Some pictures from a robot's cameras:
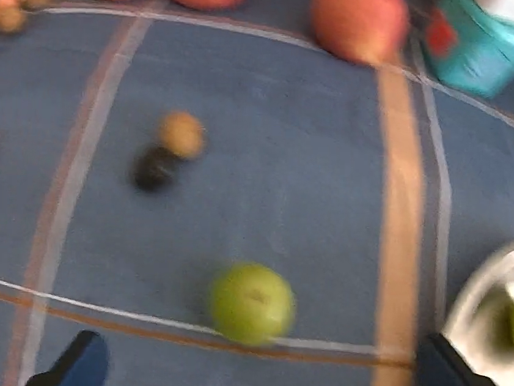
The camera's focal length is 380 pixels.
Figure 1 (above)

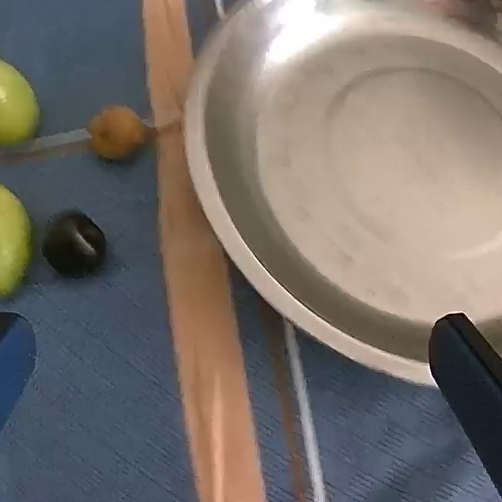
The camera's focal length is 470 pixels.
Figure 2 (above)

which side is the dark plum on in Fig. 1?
Left.
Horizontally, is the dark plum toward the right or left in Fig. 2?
Left.
